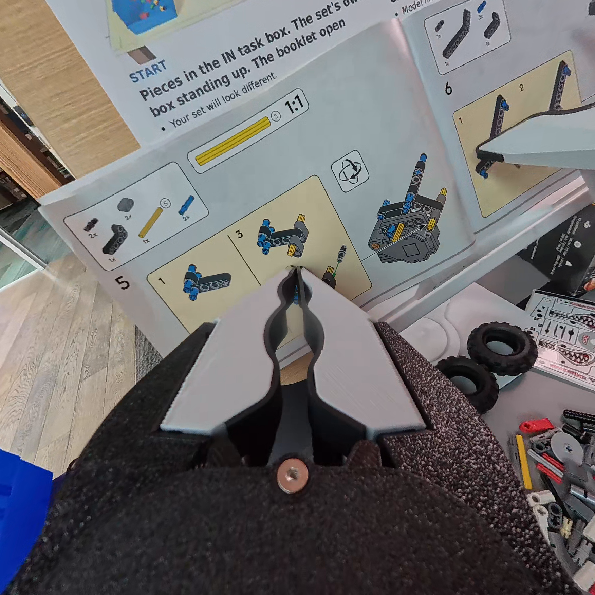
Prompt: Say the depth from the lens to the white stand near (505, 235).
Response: 17.2 cm

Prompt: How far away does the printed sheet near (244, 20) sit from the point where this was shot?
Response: 12.0 cm

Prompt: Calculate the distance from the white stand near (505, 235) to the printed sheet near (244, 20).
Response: 18.2 cm

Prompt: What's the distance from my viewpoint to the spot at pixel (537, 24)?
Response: 16.3 cm

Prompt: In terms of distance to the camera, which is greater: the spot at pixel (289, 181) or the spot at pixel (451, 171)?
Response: the spot at pixel (451, 171)

